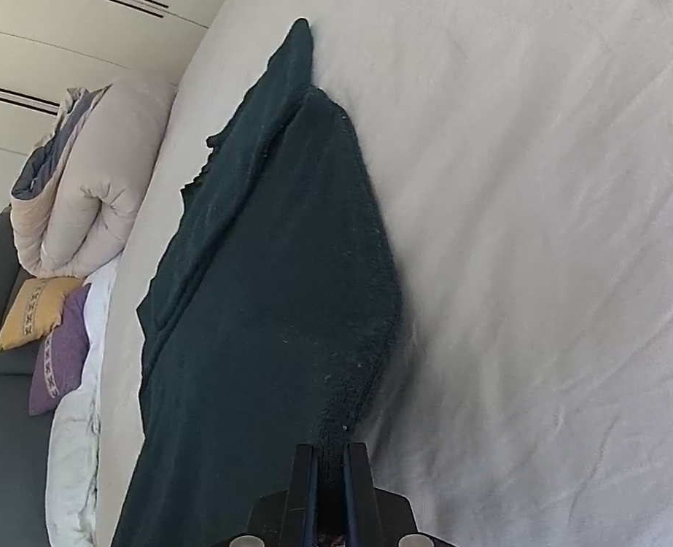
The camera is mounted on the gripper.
Operator: Which one is more in the foreground, the point at (485, 168) or the point at (644, 139)?
Robot: The point at (644, 139).
Operator: For this image, determine the depth of the point at (2, 386). (in centimetres)
Robot: 160 cm.
Operator: How much further away from here is the point at (130, 106) than the point at (543, 416) (centimetres)?
Robot: 145 cm.
